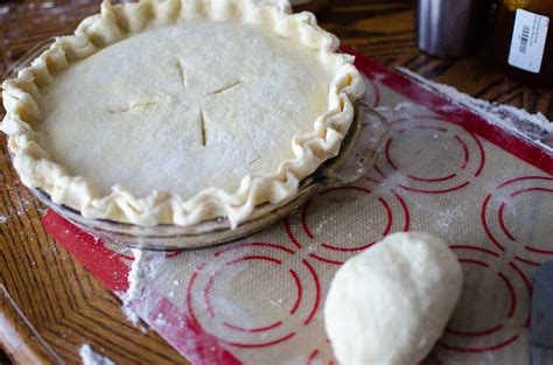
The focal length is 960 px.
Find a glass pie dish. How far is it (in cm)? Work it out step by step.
Position in the image: (260, 218)
Endpoints: (50, 208), (372, 162)
Size in the image = sqrt((372 - 50)^2 + (208 - 162)^2) = 325 px
Actual size: about 22.1 cm
Depth = focal length * actual size / size in the image = 960 * 22.1 / 325 = 65.3 cm
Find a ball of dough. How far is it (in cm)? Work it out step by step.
Position in the image: (392, 301)
Endpoints: (336, 356), (448, 247)
Size in the image = sqrt((448 - 336)^2 + (356 - 247)^2) = 156 px
Actual size: about 9.4 cm
Depth = focal length * actual size / size in the image = 960 * 9.4 / 156 = 57.8 cm
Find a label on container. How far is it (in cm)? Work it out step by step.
Position in the image: (529, 41)
Endpoints: (525, 69), (531, 13)
Size in the image = sqrt((531 - 525)^2 + (69 - 13)^2) = 56 px
Actual size: about 4.5 cm
Depth = focal length * actual size / size in the image = 960 * 4.5 / 56 = 77.1 cm
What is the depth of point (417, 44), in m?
0.860
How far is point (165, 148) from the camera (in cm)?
66.0
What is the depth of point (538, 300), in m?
0.619
